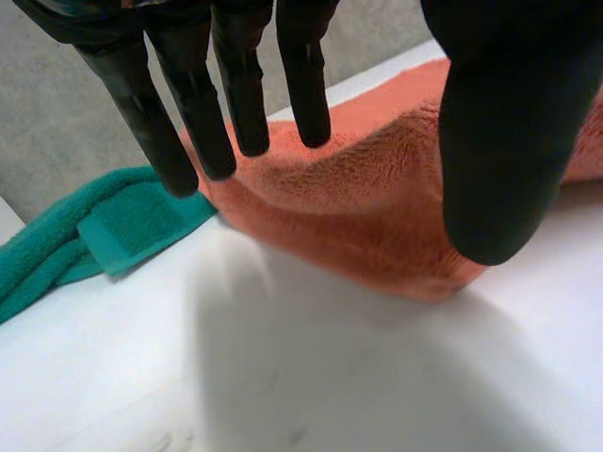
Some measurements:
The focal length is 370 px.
Input: Looking at this photo, would you say point (x=81, y=227) is nearer to the camera than point (x=67, y=130)? Write 1 for yes and 0 for no.
Output: 1
